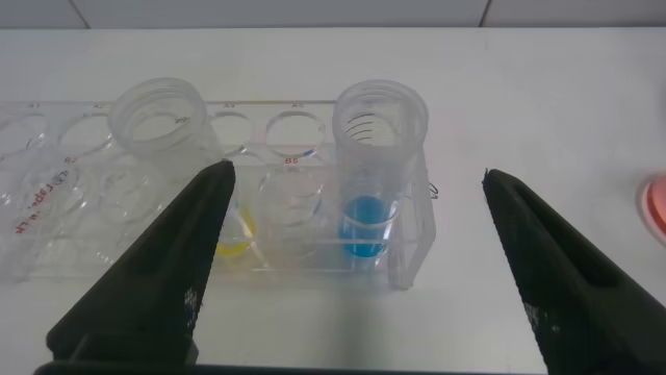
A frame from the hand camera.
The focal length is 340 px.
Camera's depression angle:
58 degrees
